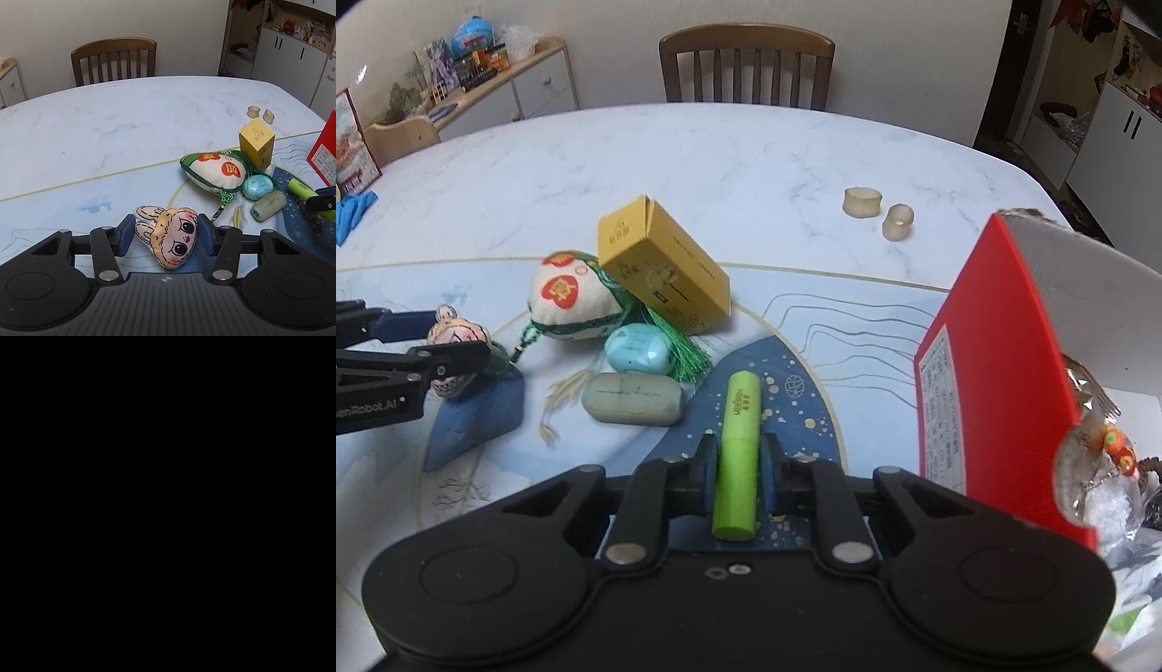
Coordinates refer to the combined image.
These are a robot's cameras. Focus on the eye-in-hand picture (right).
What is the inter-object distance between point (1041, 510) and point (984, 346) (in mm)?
71

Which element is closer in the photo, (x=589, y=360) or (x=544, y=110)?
(x=589, y=360)

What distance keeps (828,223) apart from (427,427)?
0.322m

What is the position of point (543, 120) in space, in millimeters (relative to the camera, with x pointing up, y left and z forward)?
(341, 292, 433)

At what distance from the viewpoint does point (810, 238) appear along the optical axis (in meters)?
0.270

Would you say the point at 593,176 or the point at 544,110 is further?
the point at 544,110

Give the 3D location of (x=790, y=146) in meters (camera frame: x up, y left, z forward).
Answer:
(0.211, -0.050, 0.351)

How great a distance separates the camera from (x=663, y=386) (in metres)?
0.186

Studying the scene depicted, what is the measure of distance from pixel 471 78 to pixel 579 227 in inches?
35.00

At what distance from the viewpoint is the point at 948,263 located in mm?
261

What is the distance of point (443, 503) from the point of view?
6.29 inches

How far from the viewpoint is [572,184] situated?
12.62 inches

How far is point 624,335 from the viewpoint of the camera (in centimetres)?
19.7

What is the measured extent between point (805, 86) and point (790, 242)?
0.892 meters

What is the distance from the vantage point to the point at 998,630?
0.033 meters

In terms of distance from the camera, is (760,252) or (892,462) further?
(760,252)

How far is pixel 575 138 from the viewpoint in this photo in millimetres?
383
